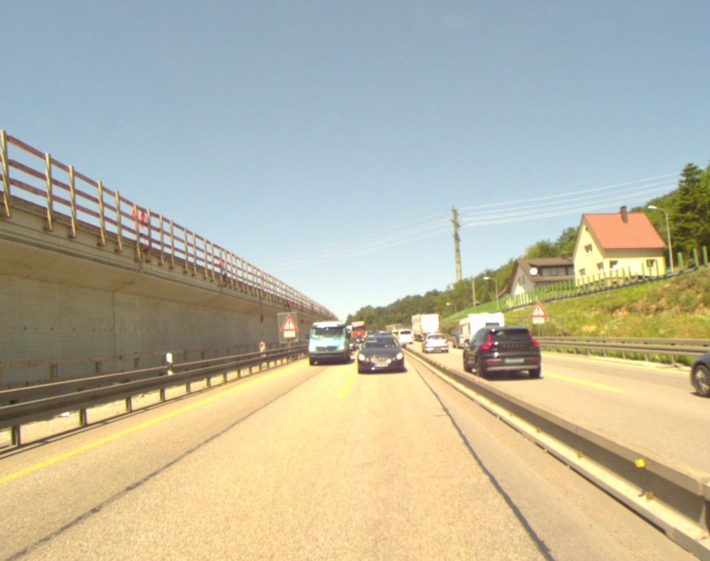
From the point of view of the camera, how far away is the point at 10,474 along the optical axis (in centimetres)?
735

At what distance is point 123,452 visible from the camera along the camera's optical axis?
332 inches

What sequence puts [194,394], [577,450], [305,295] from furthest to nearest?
1. [305,295]
2. [194,394]
3. [577,450]

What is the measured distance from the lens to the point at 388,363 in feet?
68.2

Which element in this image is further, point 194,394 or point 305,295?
point 305,295

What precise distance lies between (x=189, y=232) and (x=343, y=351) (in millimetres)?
9244

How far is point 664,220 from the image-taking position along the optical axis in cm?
7469

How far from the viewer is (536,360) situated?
1432 centimetres

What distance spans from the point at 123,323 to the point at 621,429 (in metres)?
17.4

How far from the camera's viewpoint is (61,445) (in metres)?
9.38

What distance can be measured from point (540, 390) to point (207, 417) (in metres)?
8.29

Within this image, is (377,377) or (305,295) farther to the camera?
(305,295)

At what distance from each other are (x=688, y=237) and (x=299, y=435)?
6598 centimetres

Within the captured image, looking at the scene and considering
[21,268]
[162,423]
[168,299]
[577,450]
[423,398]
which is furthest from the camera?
[168,299]

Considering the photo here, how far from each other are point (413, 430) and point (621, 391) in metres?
6.74

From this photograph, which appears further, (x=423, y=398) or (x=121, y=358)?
(x=121, y=358)

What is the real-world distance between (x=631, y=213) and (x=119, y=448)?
240 ft

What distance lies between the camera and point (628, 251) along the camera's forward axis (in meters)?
65.6

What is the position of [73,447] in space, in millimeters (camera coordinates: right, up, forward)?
(-4581, -2762, 9085)

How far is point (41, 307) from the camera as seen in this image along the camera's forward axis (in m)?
15.7

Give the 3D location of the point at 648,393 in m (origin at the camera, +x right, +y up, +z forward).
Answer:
(6.85, -2.64, 12.49)

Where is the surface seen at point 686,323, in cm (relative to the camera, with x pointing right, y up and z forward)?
(1479, -197, 2415)

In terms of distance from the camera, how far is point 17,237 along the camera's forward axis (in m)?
13.5
